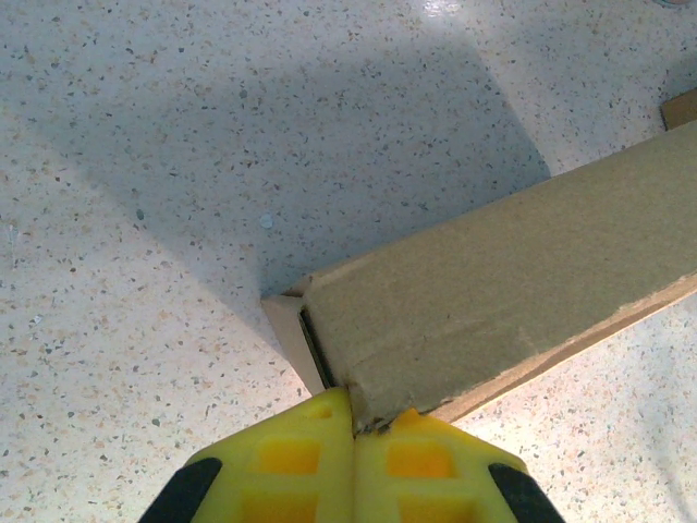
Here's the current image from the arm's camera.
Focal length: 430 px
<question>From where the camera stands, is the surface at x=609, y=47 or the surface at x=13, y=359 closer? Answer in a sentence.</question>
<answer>Of the surface at x=609, y=47 and the surface at x=13, y=359, the camera is closer to the surface at x=13, y=359.</answer>
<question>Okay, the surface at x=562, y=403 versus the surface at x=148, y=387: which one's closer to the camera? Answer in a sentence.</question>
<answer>Checking the surface at x=562, y=403 against the surface at x=148, y=387, the one with less depth is the surface at x=148, y=387.</answer>
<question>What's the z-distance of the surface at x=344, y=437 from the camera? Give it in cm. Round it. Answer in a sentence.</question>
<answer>The distance from the camera to the surface at x=344, y=437 is 7cm.</answer>
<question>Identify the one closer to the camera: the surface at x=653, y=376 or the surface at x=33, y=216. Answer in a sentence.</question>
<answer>Checking the surface at x=653, y=376 against the surface at x=33, y=216, the one with less depth is the surface at x=33, y=216.</answer>
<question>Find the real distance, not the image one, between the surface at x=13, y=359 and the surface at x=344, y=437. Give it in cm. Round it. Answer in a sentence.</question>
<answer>The distance from the surface at x=13, y=359 to the surface at x=344, y=437 is 20cm.</answer>
